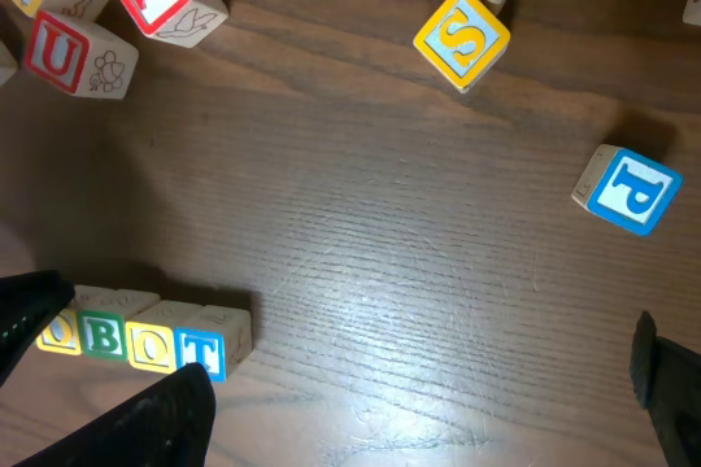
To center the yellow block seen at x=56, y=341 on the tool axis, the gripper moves 20.8cm left and 8.9cm down.
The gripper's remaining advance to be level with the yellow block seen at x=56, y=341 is 12.1cm.
